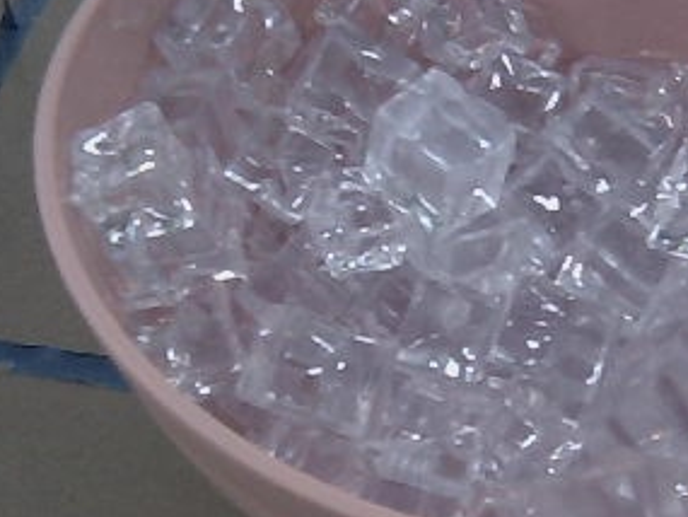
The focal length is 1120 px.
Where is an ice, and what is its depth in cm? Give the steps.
Position in the image: (438, 146)
Opposite edges: (386, 104), (498, 200)
Apparent size = sqrt((498 - 386)^2 + (200 - 104)^2) = 148 px
Actual size ≈ 3.2 cm
Distance = focal length * actual size / apparent size = 1120 * 3.2 / 148 = 24.2 cm
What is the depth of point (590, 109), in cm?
27.0
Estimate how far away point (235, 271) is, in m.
0.229
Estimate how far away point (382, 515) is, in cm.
16.6
